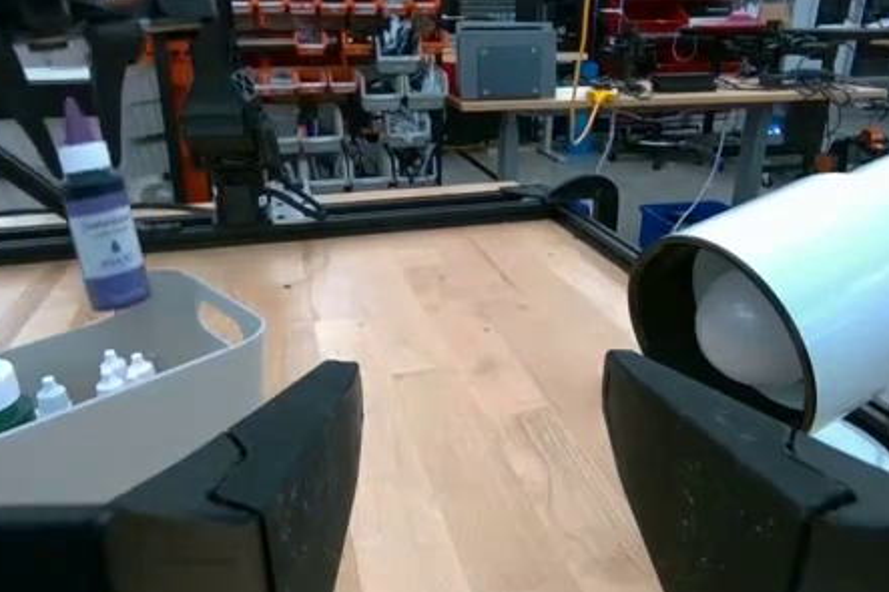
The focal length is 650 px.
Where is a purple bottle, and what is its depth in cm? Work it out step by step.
Location: (101, 221)
Edges: (70, 98), (122, 306)
Size in the image = √((122 − 70)² + (306 − 98)²) = 214 px
Physical size ≈ 11.9 cm
Distance = focal length × physical size ÷ size in the image = 650 × 11.9 ÷ 214 = 36.1 cm
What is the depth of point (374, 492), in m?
0.343
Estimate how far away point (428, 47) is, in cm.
212.3
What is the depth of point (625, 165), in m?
3.667
